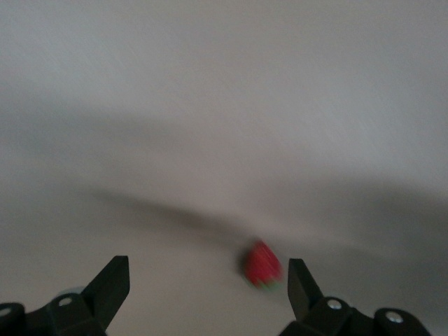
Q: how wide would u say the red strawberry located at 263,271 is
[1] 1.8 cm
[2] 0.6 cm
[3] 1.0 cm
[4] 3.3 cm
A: 4
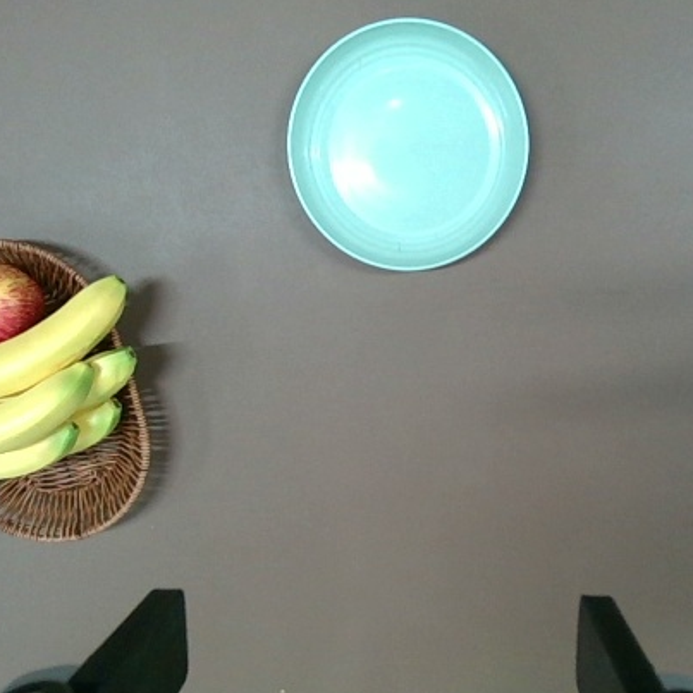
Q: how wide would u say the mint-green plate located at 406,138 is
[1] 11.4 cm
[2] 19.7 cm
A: 2
